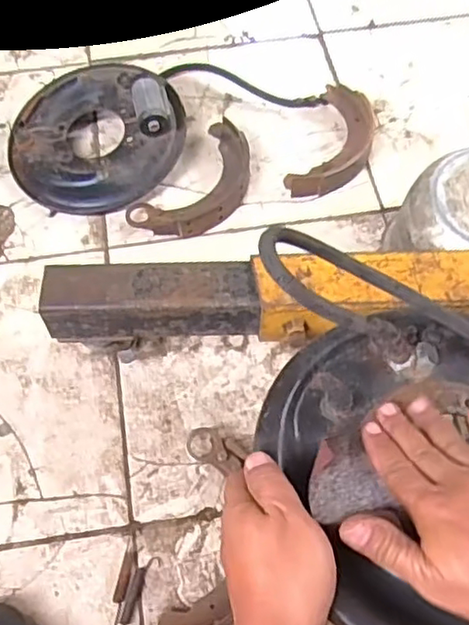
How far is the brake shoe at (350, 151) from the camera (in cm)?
95.2
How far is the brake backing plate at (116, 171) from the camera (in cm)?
94.7
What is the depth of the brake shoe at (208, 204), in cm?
92.4
